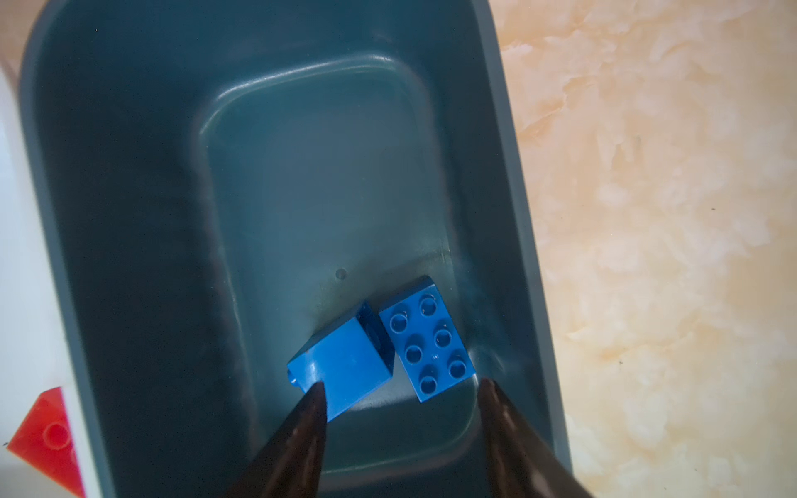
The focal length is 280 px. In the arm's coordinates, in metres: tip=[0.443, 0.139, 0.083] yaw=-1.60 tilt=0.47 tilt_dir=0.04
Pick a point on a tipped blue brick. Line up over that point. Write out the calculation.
Tipped blue brick: at (345, 366)
Spot straight below the gripper: (402, 345)
Offset right in the image ≈ -0.026 m
Offset up in the image ≈ -0.005 m
Image right, in the arm's axes = (cos(yaw), sin(yaw)) = (cos(-1.60), sin(-1.60)) = (-0.029, -1.000)
Image up, in the arm's axes = (-sin(yaw), cos(yaw)) = (1.000, -0.029)
Move = offset right · image right + offset up · image up = -0.026 · (-0.029, -1.000) + (-0.005) · (1.000, -0.029) = (-0.004, 0.026) m
Goal = tip + move = (0.443, 0.139) + (-0.004, 0.026) = (0.439, 0.165) m
Length of the move = √((-0.004)² + 0.026²) = 0.026 m
Already lined up (within 0.02 m)? 0.026 ≥ 0.02, so no
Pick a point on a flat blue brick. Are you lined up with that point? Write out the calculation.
Flat blue brick: at (426, 340)
Spot straight below the gripper: (402, 345)
Offset right in the image ≈ 0.013 m
Offset up in the image ≈ 0.002 m
Image right, in the arm's axes = (cos(yaw), sin(yaw)) = (cos(-1.60), sin(-1.60)) = (-0.029, -1.000)
Image up, in the arm's axes = (-sin(yaw), cos(yaw)) = (1.000, -0.029)
Move = offset right · image right + offset up · image up = 0.013 · (-0.029, -1.000) + 0.002 · (1.000, -0.029) = (0.002, -0.013) m
Goal = tip + move = (0.443, 0.139) + (0.002, -0.013) = (0.445, 0.126) m
Length of the move = √(0.002² + (-0.013)²) = 0.013 m
Lined up (within 0.02 m)? 0.013 < 0.02, so yes
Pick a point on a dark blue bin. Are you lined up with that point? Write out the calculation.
Dark blue bin: at (129, 216)
Spot straight below the gripper: (402, 345)
Offset right in the image ≈ -0.116 m
Offset up in the image ≈ 0.060 m
Image right, in the arm's axes = (cos(yaw), sin(yaw)) = (cos(-1.60), sin(-1.60)) = (-0.029, -1.000)
Image up, in the arm's axes = (-sin(yaw), cos(yaw)) = (1.000, -0.029)
Move = offset right · image right + offset up · image up = -0.116 · (-0.029, -1.000) + 0.060 · (1.000, -0.029) = (0.063, 0.114) m
Goal = tip + move = (0.443, 0.139) + (0.063, 0.114) = (0.506, 0.253) m
Length of the move = √(0.063² + 0.114²) = 0.130 m
Lined up (within 0.02 m)? 0.130 ≥ 0.02, so no
